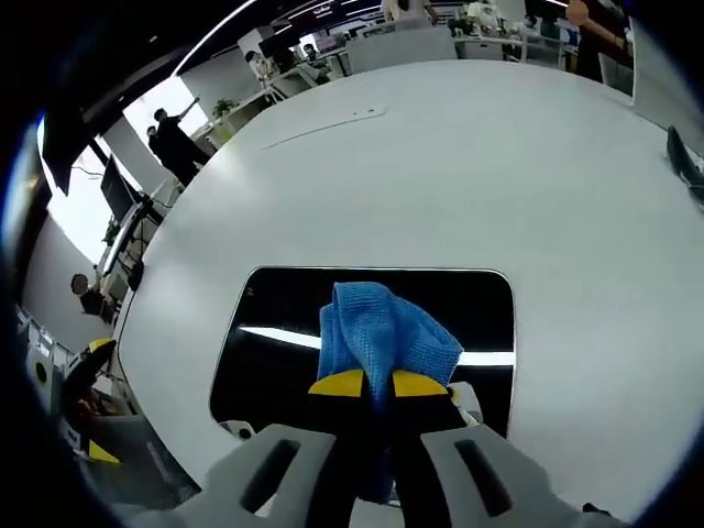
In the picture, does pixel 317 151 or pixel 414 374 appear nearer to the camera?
pixel 414 374

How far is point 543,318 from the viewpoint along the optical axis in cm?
11.4

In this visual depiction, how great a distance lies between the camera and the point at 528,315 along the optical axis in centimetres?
12.0

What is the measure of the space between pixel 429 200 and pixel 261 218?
0.21 metres

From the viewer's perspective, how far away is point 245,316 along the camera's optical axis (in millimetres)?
191

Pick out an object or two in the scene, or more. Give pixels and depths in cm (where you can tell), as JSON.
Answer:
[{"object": "mirror", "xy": [286, 347]}, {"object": "blue cleaning cloth", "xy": [383, 339], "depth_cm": 10.2}, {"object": "white table", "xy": [462, 176], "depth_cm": 20.4}]

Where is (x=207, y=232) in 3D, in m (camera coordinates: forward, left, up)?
(0.327, 0.267, 0.059)

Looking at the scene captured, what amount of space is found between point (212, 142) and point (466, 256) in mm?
5142

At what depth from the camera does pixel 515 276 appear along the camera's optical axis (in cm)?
13.6

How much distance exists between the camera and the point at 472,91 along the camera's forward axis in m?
0.34

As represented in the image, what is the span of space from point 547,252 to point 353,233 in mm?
166

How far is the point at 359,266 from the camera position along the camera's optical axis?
18.1 cm

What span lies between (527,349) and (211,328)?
0.28 meters

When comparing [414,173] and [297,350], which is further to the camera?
[414,173]

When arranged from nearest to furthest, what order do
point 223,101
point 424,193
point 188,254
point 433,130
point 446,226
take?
1. point 446,226
2. point 424,193
3. point 433,130
4. point 188,254
5. point 223,101

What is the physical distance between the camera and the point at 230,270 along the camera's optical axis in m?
0.24

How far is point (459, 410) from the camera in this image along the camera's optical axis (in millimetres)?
69

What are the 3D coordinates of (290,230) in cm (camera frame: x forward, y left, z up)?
(24.1, 7.9, 4.0)
